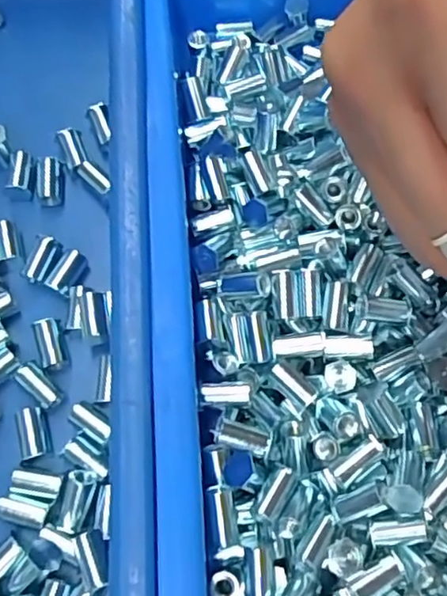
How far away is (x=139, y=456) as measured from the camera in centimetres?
17.5

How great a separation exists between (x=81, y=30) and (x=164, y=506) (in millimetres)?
208

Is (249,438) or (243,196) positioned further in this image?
(243,196)

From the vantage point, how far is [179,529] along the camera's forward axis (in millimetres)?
175

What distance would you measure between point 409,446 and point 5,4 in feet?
0.813

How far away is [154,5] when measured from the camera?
9.03 inches

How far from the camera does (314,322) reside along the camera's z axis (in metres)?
0.210

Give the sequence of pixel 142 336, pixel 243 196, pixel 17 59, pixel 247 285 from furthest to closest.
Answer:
pixel 17 59 > pixel 243 196 > pixel 247 285 > pixel 142 336

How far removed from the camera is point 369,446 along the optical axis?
7.46 inches

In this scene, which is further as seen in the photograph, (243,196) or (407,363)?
(243,196)

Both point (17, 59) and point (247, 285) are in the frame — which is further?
point (17, 59)

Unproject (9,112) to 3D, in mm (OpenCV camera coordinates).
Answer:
(-88, -78, 274)

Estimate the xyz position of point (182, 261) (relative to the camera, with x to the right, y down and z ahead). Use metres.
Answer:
(-0.013, -0.012, 0.205)

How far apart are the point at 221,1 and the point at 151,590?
0.774 ft

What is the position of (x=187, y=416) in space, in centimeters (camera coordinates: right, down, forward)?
(-1.0, 3.4, 18.5)

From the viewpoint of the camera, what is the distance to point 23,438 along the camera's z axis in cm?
21.2

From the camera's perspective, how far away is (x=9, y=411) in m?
0.219

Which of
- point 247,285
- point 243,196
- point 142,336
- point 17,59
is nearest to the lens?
point 142,336

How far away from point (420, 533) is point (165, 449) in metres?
0.078

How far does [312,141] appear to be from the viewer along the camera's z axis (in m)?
0.231

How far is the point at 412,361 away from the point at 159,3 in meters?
0.156

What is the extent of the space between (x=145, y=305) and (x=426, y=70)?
0.349 feet

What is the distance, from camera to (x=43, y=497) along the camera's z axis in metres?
0.206
